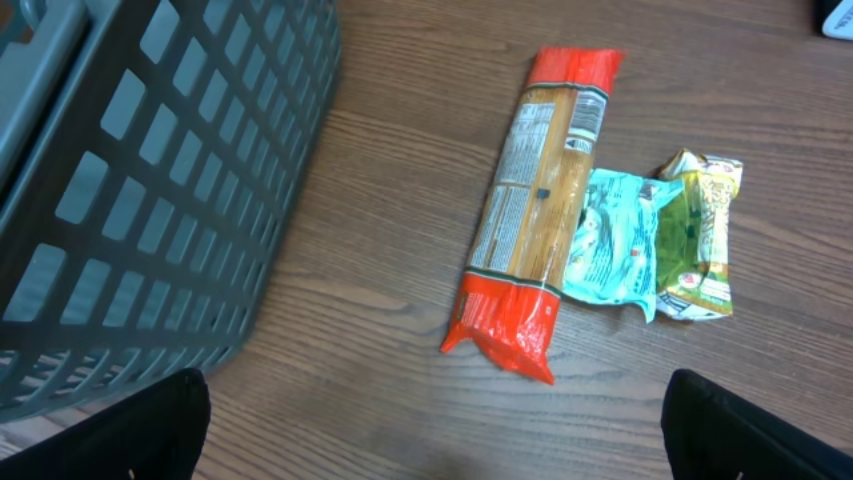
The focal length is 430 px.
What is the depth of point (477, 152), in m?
0.41
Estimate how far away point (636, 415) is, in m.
0.33
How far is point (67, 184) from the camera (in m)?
0.14
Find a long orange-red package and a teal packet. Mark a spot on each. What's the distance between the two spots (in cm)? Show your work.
Long orange-red package: pixel (508, 300), depth ≈ 33.0 cm
Teal packet: pixel (611, 266), depth ≈ 34.0 cm
Difference in the image plane ≈ 8.7 cm
Depth difference = 34.0 - 33.0 = 1.0 cm
Straight-line distance = √(difference in the image plane² + depth difference²) = √(8.7² + 1.0²) = 8.8 cm
